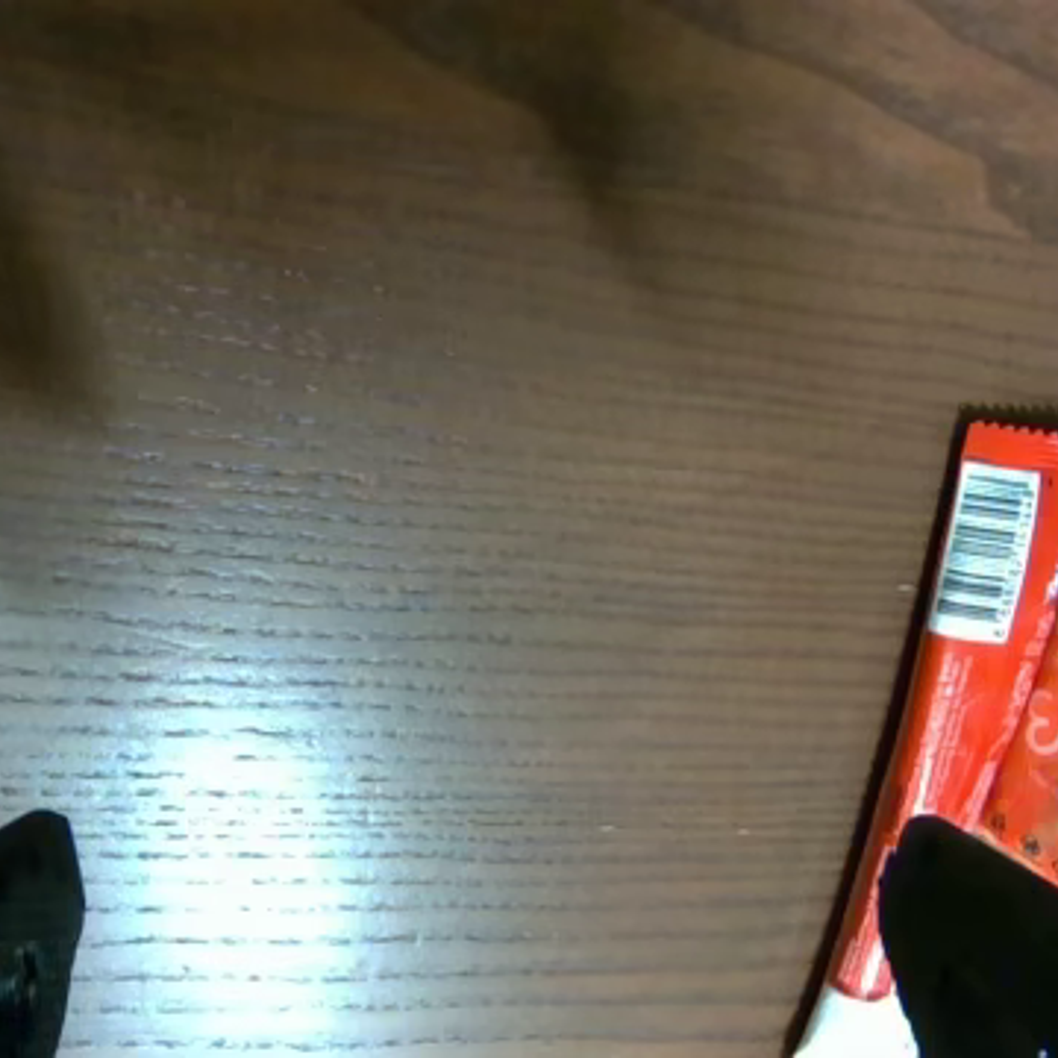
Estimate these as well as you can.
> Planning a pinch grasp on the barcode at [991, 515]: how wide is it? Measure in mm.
15 mm
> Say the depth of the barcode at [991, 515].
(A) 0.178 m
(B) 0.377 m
A
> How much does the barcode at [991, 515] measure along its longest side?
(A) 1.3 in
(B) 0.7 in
A
